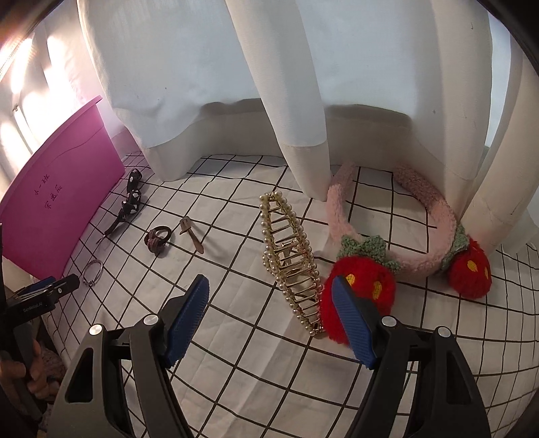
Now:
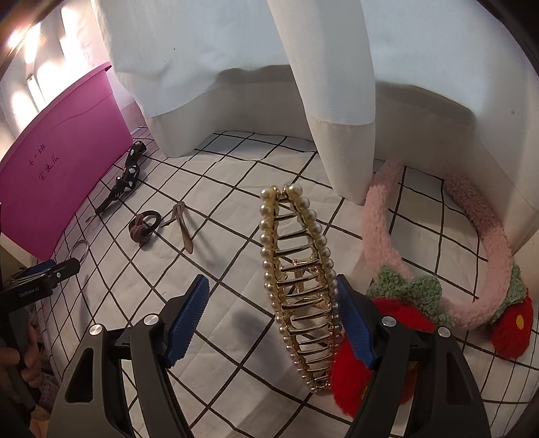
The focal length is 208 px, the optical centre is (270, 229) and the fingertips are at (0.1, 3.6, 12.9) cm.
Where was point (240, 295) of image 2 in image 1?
[247, 276]
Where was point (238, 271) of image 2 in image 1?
[242, 259]
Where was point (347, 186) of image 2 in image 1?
[313, 189]
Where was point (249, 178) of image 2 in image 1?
[239, 191]
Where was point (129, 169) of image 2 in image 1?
[132, 194]
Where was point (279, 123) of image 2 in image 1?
[256, 145]
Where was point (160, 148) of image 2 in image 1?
[156, 174]
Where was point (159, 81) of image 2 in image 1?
[154, 116]
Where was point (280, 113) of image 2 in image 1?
[255, 137]
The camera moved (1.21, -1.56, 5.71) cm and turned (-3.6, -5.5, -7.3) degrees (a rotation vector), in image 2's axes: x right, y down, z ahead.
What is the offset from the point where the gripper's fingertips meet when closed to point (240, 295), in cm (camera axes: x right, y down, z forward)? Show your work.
Same point in image 1: (247, 276)
Lens distortion: small
Without the rotation = (247, 276) rotated by (3.6, 5.5, 7.3) degrees = (262, 260)
Shift in y = 260 - 295 = -35 px
Pixels from centre = 260 - 229 = 31 px
Depth = (focal length * move down - pixels from centre * move ahead) / shift = (208 * (-1.56) - 31 * 5.71) / (-35) = (-324.48 - 177.01) / (-35) = -501.49 / (-35) = 14.3 cm
Right of the camera ~ -2.1 cm
Down from the camera ~ 4.8 cm
From the fingertips = (right, down, depth) - fingertips = (-2.1, 4.8, 14.3) - (0.1, 3.6, 12.9) = (-2.2, 1.2, 1.4) cm
Would closing now pinch that exact spot? maybe
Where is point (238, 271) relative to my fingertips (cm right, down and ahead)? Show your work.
Same point in image 1: (242, 259)
Lens distortion: small
Without the rotation = (242, 259) rotated by (3.6, 5.5, 7.3) degrees = (260, 243)
Shift in y = 243 - 271 = -28 px
Pixels from centre = 243 - 229 = 14 px
Depth = (focal length * move down - pixels from centre * move ahead) / shift = (208 * (-1.56) - 14 * 5.71) / (-28) = (-324.48 - 79.94) / (-28) = -404.42 / (-28) = 14.4 cm
Right of the camera = (x - centre x) * depth / focal length = (238 - 270) * 14.4 / 208 = -2.2 cm
Down from the camera = (y - centre y) * depth / focal length = (271 - 229) * 14.4 / 208 = 2.9 cm
From the fingertips = (right, down, depth) - fingertips = (-2.2, 2.9, 14.4) - (0.1, 3.6, 12.9) = (-2.3, -0.7, 1.5) cm
Would closing now pinch that exact spot? no
